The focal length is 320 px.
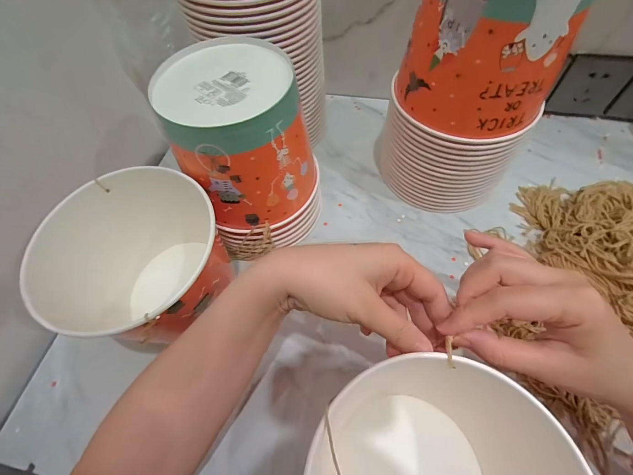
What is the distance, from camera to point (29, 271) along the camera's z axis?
268 mm

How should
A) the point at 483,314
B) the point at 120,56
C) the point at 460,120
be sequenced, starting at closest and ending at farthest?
the point at 483,314 → the point at 460,120 → the point at 120,56

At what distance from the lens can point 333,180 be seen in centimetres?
46.9

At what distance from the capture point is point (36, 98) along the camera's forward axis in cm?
33.0

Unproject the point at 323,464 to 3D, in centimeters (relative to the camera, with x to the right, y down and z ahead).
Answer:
(0.4, 13.7, 19.2)

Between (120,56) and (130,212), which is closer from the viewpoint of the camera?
(130,212)

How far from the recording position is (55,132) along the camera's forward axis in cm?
35.2

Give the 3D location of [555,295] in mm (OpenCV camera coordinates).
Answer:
(148, 36, 197)

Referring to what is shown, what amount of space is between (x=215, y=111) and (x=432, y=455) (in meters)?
0.365

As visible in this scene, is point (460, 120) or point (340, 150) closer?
point (460, 120)

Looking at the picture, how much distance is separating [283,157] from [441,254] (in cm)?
23.2

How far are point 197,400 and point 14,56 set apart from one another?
1.207 feet

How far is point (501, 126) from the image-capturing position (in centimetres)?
31.3

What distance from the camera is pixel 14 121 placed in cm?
31.6

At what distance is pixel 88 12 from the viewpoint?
1.211 ft

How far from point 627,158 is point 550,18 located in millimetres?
347

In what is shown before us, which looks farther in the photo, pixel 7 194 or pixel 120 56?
pixel 120 56

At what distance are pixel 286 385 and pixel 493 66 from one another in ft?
1.165

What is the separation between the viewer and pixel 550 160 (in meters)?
0.466

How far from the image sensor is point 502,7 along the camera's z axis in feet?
0.780

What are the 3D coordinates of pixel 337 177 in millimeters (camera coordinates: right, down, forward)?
(32, -89, 471)

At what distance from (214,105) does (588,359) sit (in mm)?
330

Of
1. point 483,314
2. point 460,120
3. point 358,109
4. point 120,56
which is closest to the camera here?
point 483,314
